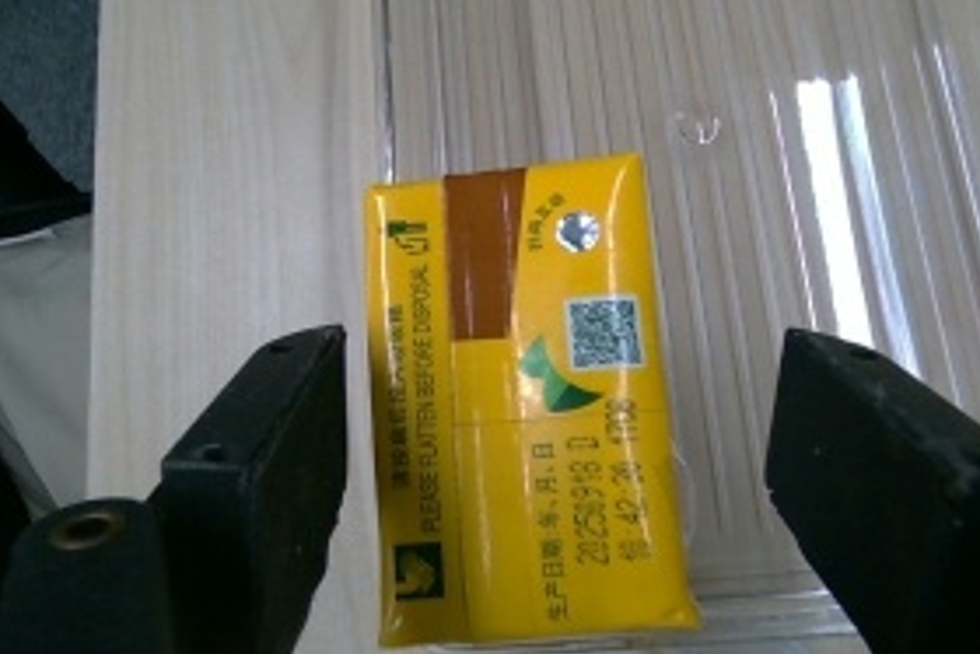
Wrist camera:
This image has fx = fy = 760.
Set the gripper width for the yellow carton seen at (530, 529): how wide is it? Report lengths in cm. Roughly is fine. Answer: approximately 4 centimeters
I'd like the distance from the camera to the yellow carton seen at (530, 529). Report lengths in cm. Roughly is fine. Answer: approximately 10 centimeters
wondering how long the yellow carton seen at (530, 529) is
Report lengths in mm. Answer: approximately 61 millimeters
